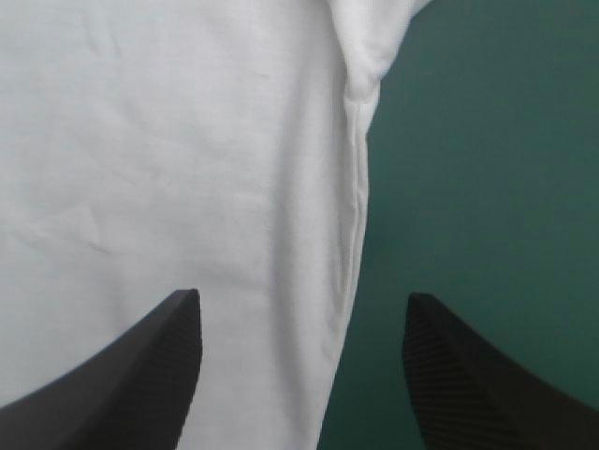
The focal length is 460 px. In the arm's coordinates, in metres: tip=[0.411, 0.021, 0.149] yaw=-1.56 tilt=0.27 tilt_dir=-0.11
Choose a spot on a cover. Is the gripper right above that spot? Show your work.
Cover: pixel (314, 206)
Spot straight below the gripper: (295, 265)
Error right in the image: about 0.007 m
Error up in the image: about 0.024 m
Image right, in the arm's axes = (cos(yaw), sin(yaw)) = (cos(-1.56), sin(-1.56)) = (0.011, -1.000)
Image up, in the arm's axes = (-sin(yaw), cos(yaw)) = (1.000, 0.011)
Move = error right * image right + error up * image up = 0.007 * (0.011, -1.000) + 0.024 * (1.000, 0.011) = (0.024, -0.007) m
Target = tip + move = (0.411, 0.021) + (0.024, -0.007) = (0.435, 0.014) m
Length of the move = sqrt(0.024^2 + (-0.007)^2) = 0.025 m
Lined up (within 0.02 m)? 0.025 >= 0.02, so no
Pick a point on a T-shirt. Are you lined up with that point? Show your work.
T-shirt: pixel (168, 142)
Spot straight below the gripper: (295, 265)
Error right in the image: about -0.051 m
Error up in the image: about 0.050 m
Image right, in the arm's axes = (cos(yaw), sin(yaw)) = (cos(-1.56), sin(-1.56)) = (0.011, -1.000)
Image up, in the arm's axes = (-sin(yaw), cos(yaw)) = (1.000, 0.011)
Move = error right * image right + error up * image up = -0.051 * (0.011, -1.000) + 0.050 * (1.000, 0.011) = (0.049, 0.052) m
Target = tip + move = (0.411, 0.021) + (0.049, 0.052) = (0.460, 0.073) m
Length of the move = sqrt(0.049^2 + 0.052^2) = 0.071 m
Lined up (within 0.02 m)? 0.071 >= 0.02, so no
